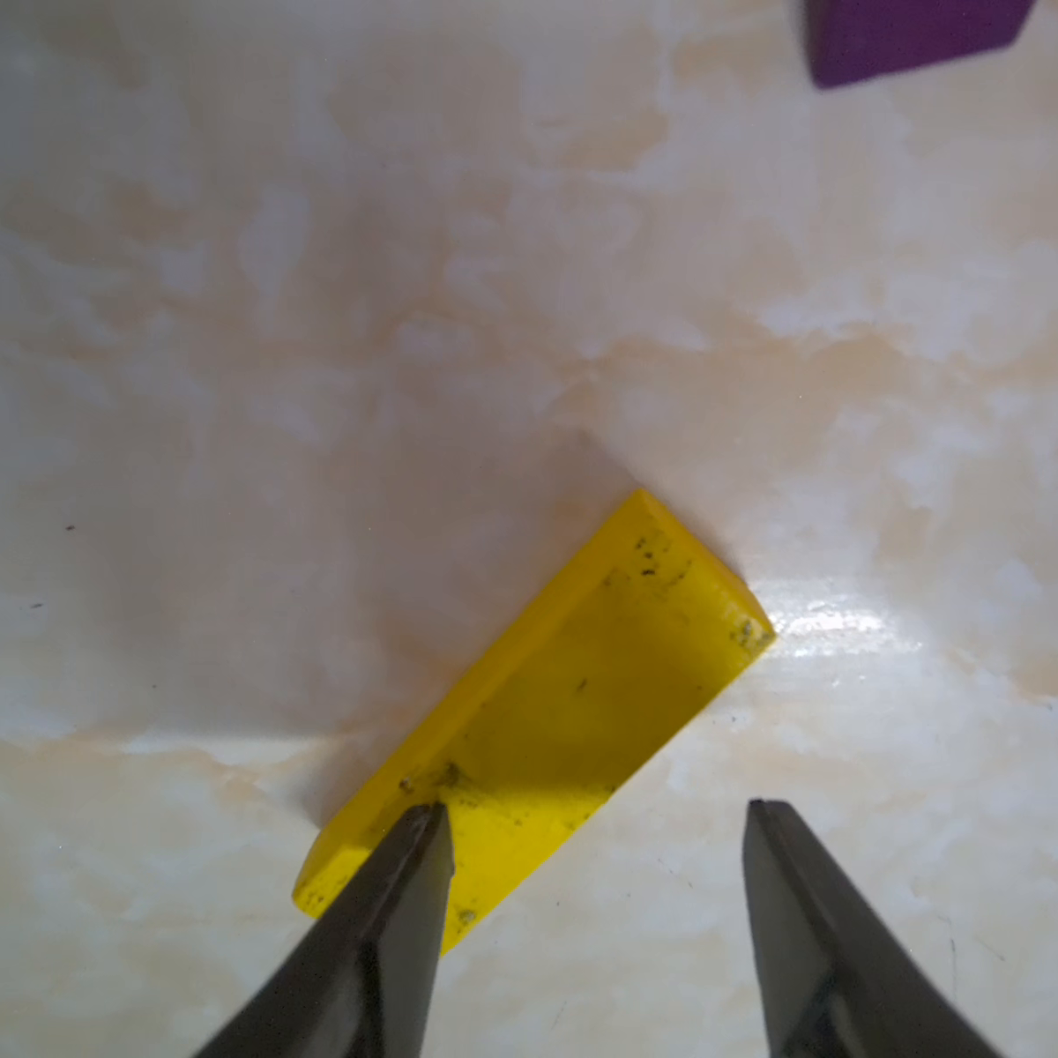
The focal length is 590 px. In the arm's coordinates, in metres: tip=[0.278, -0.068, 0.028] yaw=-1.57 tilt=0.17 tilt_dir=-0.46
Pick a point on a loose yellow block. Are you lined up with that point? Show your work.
Loose yellow block: pixel (542, 706)
Spot straight below the gripper: (589, 818)
Error right in the picture ≈ -0.008 m
Error up in the picture ≈ 0.021 m
Picture right, in the arm's axes = (cos(yaw), sin(yaw)) = (cos(-1.57), sin(-1.57)) = (0.001, -1.000)
Picture up, in the arm's axes = (-sin(yaw), cos(yaw)) = (1.000, 0.001)
Move = error right · picture right + error up · picture up = -0.008 · (0.001, -1.000) + 0.021 · (1.000, 0.001) = (0.021, 0.008) m
Goal = tip + move = (0.278, -0.068) + (0.021, 0.008) = (0.299, -0.060) m
Length of the move = √(0.021² + 0.008²) = 0.022 m
Lined up (within 0.02 m)? 0.022 ≥ 0.02, so no
